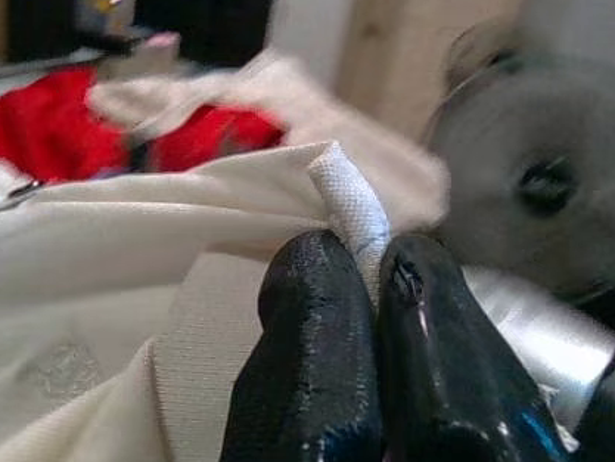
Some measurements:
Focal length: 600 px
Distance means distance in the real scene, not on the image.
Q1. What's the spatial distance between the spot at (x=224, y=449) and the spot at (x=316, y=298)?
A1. about 2.0 cm

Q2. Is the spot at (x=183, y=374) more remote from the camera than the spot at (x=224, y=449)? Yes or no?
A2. yes

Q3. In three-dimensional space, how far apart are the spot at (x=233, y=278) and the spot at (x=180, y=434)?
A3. about 3.0 cm

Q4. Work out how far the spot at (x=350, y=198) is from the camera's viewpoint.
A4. about 9.8 cm

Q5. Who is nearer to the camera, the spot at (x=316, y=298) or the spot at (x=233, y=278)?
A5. the spot at (x=316, y=298)

